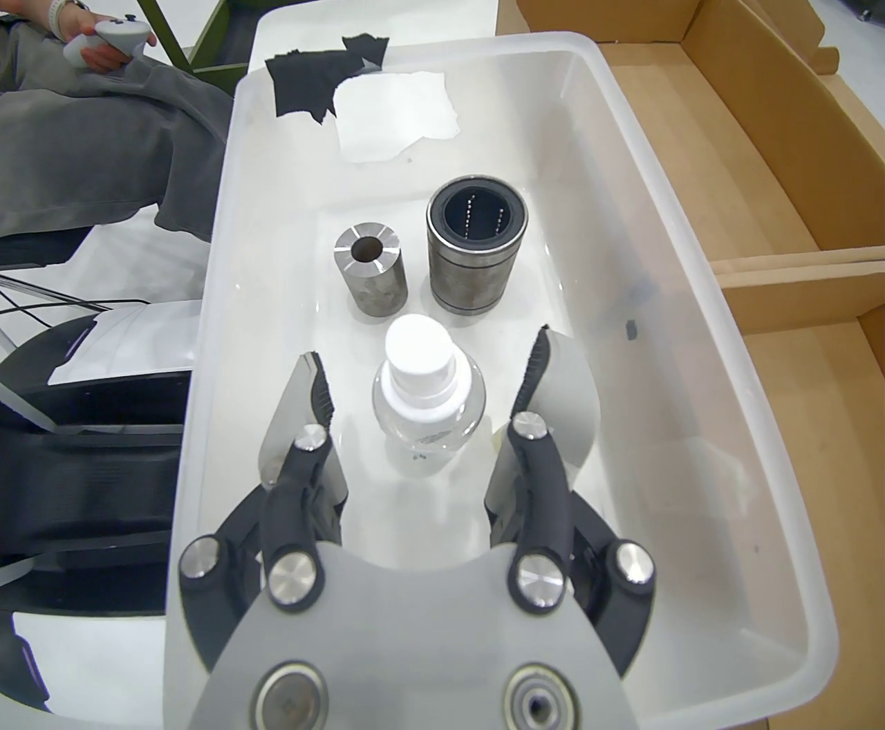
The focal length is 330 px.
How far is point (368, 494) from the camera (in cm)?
19.1
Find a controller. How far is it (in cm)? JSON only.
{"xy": [111, 37], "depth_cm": 38.0}
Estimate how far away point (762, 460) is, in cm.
9.6
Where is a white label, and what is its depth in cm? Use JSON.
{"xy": [397, 117], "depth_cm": 20.0}
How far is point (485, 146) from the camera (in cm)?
22.5
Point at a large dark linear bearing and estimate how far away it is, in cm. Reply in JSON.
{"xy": [476, 248], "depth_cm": 15.8}
